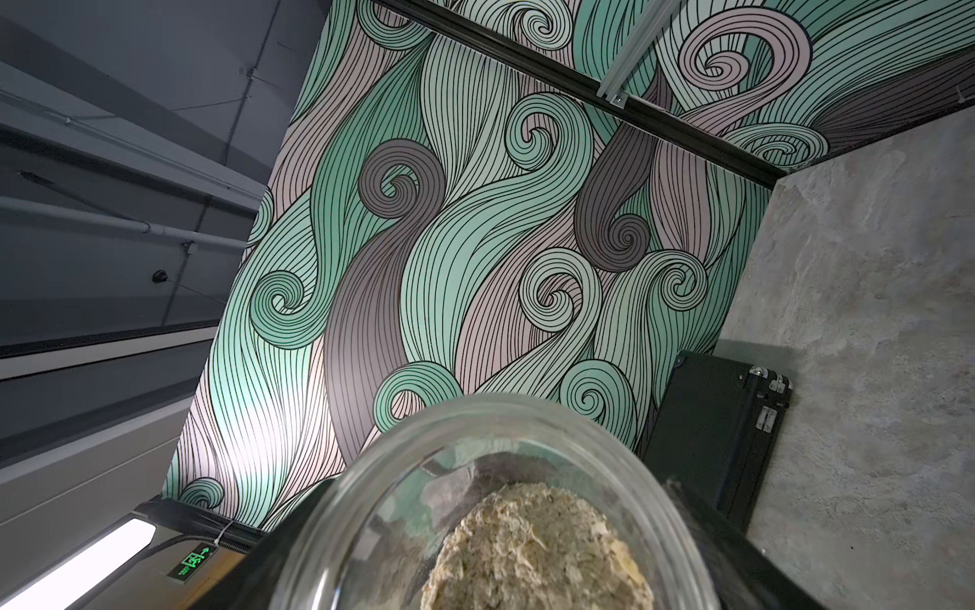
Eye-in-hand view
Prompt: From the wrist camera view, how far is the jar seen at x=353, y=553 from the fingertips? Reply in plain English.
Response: The jar seen at x=353, y=553 is located 4.0cm from the end effector's fingertips.

